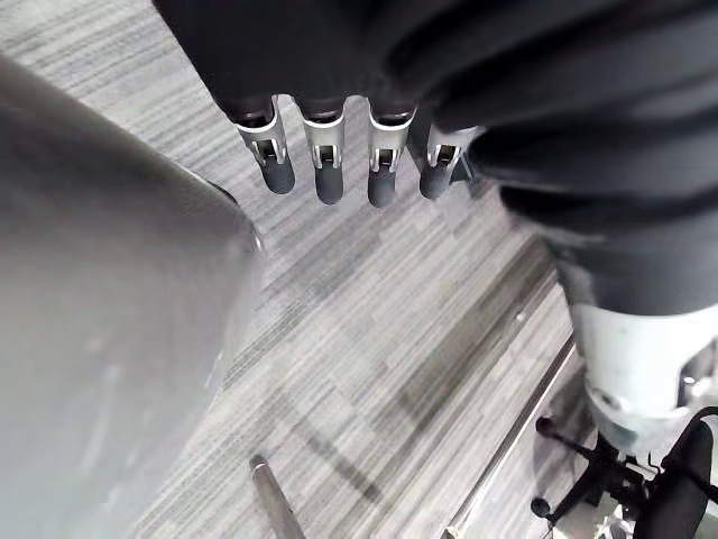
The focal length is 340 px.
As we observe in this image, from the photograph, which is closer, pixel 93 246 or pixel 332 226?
pixel 93 246

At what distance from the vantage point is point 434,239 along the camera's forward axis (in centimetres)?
81.3

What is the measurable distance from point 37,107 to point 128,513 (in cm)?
15.1

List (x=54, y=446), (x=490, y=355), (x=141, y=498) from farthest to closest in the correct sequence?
(x=490, y=355)
(x=141, y=498)
(x=54, y=446)

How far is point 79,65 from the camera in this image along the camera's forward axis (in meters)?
0.455

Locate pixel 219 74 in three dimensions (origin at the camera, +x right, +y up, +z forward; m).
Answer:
(-0.035, 0.048, 0.081)

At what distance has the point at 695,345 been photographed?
88 millimetres

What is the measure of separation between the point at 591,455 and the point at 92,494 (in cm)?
142.8

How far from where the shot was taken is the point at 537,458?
3.779 feet

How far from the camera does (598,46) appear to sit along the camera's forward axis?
0.045 metres

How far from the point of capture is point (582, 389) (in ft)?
4.060

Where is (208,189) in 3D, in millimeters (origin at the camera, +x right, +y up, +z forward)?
(-87, 48, 184)

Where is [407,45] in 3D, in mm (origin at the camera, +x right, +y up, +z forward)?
(7, 41, 61)

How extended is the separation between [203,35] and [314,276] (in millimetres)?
601

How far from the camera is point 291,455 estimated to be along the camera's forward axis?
0.674 metres

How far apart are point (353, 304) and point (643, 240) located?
0.662 meters

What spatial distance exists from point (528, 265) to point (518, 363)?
0.295 meters

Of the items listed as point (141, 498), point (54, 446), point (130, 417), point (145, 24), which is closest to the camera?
point (54, 446)

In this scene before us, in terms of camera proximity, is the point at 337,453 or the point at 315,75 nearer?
the point at 315,75

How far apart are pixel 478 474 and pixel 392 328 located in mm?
571

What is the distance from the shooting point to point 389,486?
2.700ft

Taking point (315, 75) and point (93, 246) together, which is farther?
point (93, 246)

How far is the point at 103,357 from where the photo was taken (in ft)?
0.346
